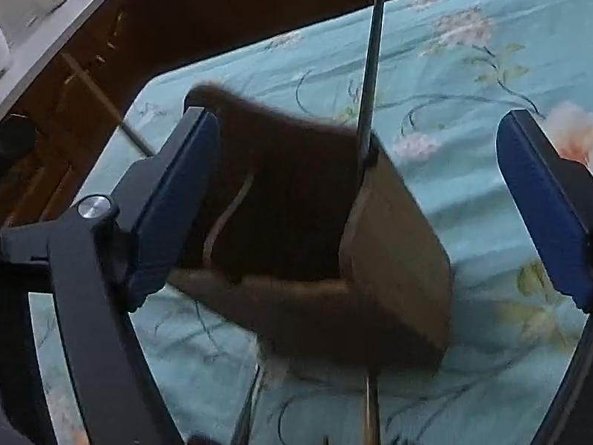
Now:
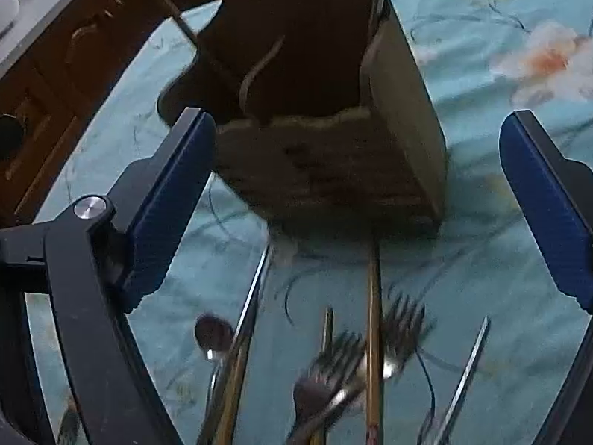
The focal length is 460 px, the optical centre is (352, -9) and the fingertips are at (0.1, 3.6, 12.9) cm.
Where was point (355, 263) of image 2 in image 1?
[350, 391]
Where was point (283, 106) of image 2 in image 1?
[256, 264]
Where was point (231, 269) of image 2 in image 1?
[221, 384]
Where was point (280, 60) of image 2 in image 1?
[251, 203]
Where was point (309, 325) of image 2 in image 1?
out of view
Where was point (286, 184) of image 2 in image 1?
[270, 319]
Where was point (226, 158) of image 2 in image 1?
[201, 294]
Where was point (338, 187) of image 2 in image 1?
[327, 324]
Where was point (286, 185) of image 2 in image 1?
[270, 319]
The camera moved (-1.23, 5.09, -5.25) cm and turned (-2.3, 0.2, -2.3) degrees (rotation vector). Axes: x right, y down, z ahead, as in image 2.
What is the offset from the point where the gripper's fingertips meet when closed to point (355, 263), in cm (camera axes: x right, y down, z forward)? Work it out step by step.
In image 1: (350, 391)
Lens distortion: too large to triangulate
Depth by eye ~ 24.6 cm
Right of the camera ~ 0.2 cm
Down from the camera ~ 16.7 cm
From the fingertips = (right, down, depth) - fingertips = (0.2, 16.7, 24.6) - (0.1, 3.6, 12.9) = (0.1, 13.1, 11.7) cm
Between the fingers? no
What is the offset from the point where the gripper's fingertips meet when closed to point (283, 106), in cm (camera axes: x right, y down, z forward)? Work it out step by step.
In image 1: (256, 264)
Lens distortion: too large to triangulate
Depth by eye ~ 24.5 cm
Right of the camera ~ -3.8 cm
Down from the camera ~ 6.3 cm
From the fingertips = (right, down, depth) - fingertips = (-3.8, 6.3, 24.5) - (0.1, 3.6, 12.9) = (-3.9, 2.7, 11.6) cm
Between the fingers? no
